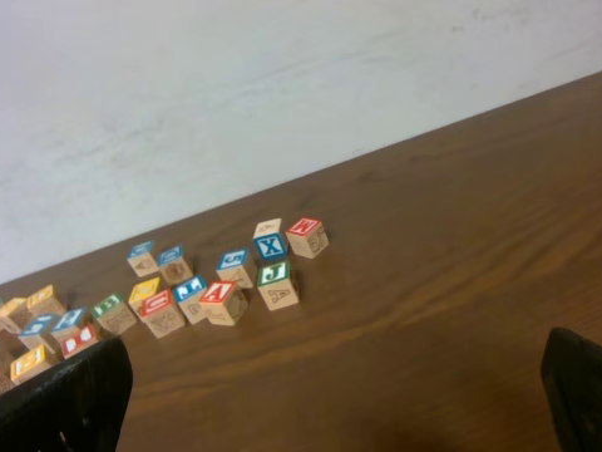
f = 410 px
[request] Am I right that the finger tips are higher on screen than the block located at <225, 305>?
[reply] No.
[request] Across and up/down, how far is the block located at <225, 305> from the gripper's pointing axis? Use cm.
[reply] Left by 9.6 cm, down by 15.0 cm.
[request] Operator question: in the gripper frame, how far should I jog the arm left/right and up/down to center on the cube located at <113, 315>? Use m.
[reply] Left by 0.220 m, down by 0.184 m.
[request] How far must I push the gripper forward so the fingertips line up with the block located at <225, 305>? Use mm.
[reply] About 234 mm.
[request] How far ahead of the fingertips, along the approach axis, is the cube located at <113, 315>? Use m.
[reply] About 0.262 m.
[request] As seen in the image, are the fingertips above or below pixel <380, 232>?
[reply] Below.
